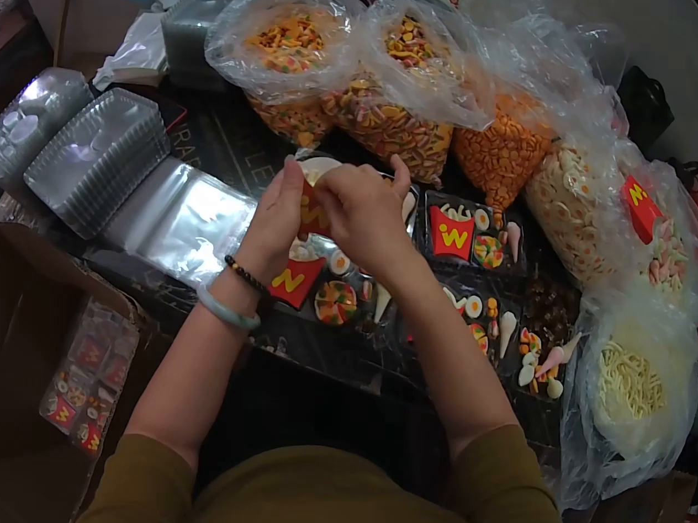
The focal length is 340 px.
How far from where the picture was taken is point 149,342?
14.83 inches

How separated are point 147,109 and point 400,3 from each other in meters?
0.398

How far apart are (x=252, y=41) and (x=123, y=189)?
0.994 feet

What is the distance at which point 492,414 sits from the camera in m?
0.301

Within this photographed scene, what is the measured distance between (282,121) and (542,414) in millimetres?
630

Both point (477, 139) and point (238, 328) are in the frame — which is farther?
point (477, 139)

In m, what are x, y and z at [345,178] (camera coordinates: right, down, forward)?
(-0.001, -0.076, 0.307)

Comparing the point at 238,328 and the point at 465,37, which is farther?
the point at 465,37

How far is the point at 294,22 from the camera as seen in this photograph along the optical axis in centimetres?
45.3

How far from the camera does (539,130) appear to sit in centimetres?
46.0

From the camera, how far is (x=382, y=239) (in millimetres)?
293

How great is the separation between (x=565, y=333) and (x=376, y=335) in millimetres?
355

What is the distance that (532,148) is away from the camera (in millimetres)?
483

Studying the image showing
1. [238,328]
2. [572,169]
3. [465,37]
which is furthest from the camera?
[572,169]

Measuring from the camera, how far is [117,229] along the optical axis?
41.0cm

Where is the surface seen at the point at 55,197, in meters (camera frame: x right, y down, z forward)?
(-0.395, -0.099, 0.330)

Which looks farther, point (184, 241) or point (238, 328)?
point (184, 241)

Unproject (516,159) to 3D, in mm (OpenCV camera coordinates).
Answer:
(282, -166, 492)

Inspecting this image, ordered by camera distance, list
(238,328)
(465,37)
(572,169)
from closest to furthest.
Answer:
(238,328) → (465,37) → (572,169)

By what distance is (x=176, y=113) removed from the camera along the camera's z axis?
0.515 m

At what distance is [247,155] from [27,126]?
35.6 cm

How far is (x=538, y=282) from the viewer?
0.512 meters

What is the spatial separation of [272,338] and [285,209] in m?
0.191
